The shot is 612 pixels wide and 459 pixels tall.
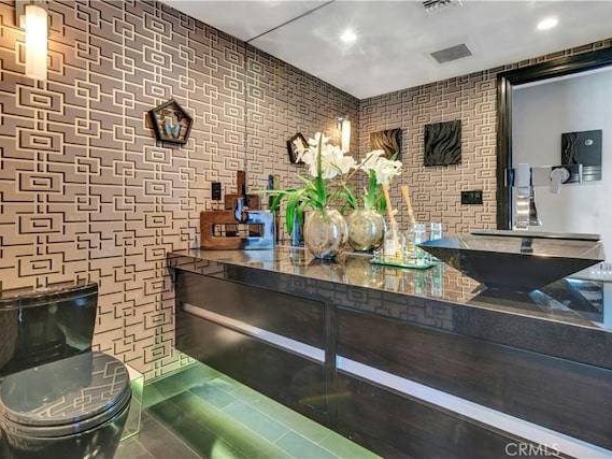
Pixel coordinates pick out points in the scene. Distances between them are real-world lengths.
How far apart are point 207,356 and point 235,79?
1.73 meters

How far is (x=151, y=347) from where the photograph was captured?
1831 mm

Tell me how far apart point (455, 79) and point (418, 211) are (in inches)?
28.7

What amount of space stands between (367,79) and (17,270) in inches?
80.1

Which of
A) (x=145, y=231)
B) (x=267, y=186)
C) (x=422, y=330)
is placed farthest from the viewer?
(x=267, y=186)

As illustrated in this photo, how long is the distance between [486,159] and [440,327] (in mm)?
1080

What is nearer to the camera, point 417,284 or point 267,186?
point 417,284

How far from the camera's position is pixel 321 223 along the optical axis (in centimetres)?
156

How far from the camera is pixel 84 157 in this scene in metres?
1.54

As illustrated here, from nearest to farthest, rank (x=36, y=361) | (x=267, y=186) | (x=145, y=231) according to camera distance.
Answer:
1. (x=36, y=361)
2. (x=145, y=231)
3. (x=267, y=186)

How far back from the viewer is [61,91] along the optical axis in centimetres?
147

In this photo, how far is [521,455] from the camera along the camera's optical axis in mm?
806

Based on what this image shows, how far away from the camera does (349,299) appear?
1.09 metres

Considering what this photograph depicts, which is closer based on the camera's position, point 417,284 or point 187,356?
point 417,284

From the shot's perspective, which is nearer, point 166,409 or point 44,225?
point 44,225

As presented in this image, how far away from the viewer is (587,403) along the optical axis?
724mm

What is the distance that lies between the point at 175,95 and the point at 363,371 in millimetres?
1742

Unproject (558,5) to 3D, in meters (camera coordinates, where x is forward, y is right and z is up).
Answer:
(1.55, 1.18, 1.04)

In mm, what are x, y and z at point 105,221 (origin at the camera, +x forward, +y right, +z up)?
(1615, -983, 37)

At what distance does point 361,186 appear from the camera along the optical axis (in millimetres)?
1715

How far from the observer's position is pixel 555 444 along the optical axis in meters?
0.77

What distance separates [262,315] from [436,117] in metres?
1.36

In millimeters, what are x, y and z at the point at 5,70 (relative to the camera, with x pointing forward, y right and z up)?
(1319, -1207, 640)
